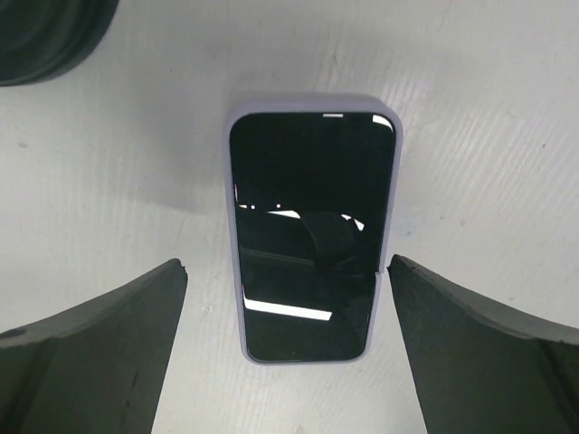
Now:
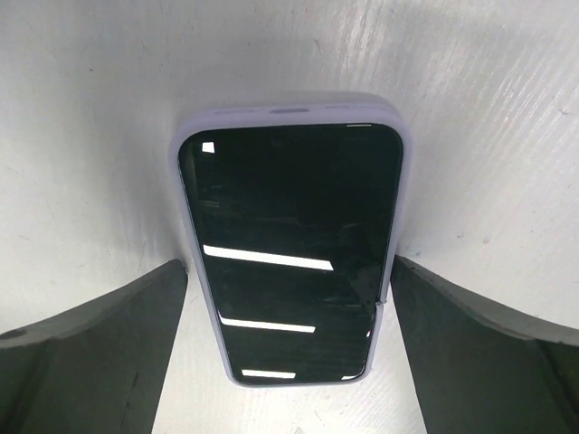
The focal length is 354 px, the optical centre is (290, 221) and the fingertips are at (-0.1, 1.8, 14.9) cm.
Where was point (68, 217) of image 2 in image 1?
[127, 190]
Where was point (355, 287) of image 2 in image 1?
[358, 260]
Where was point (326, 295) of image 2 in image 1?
[333, 265]
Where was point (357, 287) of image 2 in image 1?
[360, 260]
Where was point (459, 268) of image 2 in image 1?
[443, 247]
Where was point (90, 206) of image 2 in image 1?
[146, 180]
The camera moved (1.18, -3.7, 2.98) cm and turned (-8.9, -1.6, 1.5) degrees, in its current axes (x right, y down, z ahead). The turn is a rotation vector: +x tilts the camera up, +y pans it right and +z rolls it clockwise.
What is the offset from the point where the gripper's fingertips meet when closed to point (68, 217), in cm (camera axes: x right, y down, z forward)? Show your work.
In image 1: (127, 190)
Lens distortion: small
Corrected for the turn = (127, 190) rotated by (8.9, 1.6, -1.5) degrees = (133, 138)
Parallax in y = 138 - 217 = -79 px
Pixels from centre = 138 - 221 = -83 px
Depth = (focal length * move down - pixels from centre * move ahead) / parallax = (354 * (-3.7) - (-83) * 2.98) / (-79) = (-1309.8 - (-247.34)) / (-79) = -1062.46 / (-79) = 13.4 cm
Right of the camera = (x - centre x) * depth / focal length = (68 - 290) * 13.4 / 354 = -8.4 cm
Down from the camera = (y - centre y) * depth / focal length = (217 - 221) * 13.4 / 354 = -0.2 cm
From the fingertips = (right, down, depth) - fingertips = (-8.4, -0.2, 13.4) - (-0.1, 1.8, 14.9) = (-8.3, -2.0, -1.5) cm
Between the fingers? no
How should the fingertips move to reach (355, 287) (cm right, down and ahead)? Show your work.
In image 1: (358, 260)
Lens distortion: small
Corrected for the turn = (358, 260) rotated by (8.9, 1.6, -1.5) degrees = (368, 203)
Parallax in y = 203 - 287 = -84 px
Pixels from centre = 203 - 221 = -18 px
Depth = (focal length * move down - pixels from centre * move ahead) / parallax = (354 * (-3.7) - (-18) * 2.98) / (-84) = (-1309.8 - (-53.64)) / (-84) = -1256.16 / (-84) = 15.0 cm
Right of the camera = (x - centre x) * depth / focal length = (355 - 290) * 15.0 / 354 = 2.8 cm
Down from the camera = (y - centre y) * depth / focal length = (287 - 221) * 15.0 / 354 = 2.8 cm
From the fingertips = (right, down, depth) - fingertips = (2.8, 2.8, 15.0) - (-0.1, 1.8, 14.9) = (2.9, 1.0, 0.1) cm
Between the fingers? maybe
